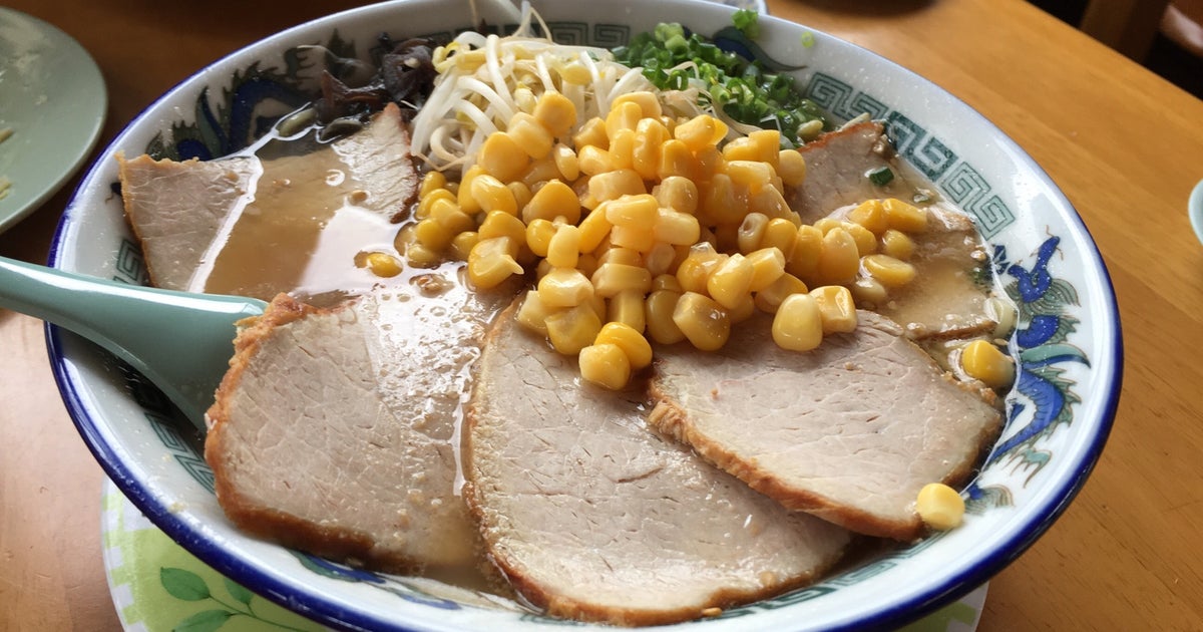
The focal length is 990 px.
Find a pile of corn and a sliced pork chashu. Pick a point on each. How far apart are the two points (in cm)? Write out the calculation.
Pile of corn: at (654, 233), depth ≈ 20.7 cm
Sliced pork chashu: at (826, 420), depth ≈ 19.1 cm
Difference across the image ≈ 5.0 cm
Depth difference = 20.7 - 19.1 = 1.6 cm
Distance = sqrt(difference across the image^2 + depth difference^2) = sqrt(5.0^2 + 1.6^2) = 5.2 cm
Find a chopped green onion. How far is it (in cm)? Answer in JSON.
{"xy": [722, 78], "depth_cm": 26.1}
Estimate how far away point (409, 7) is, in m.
0.263
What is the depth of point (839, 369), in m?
0.199
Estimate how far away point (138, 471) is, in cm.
15.9
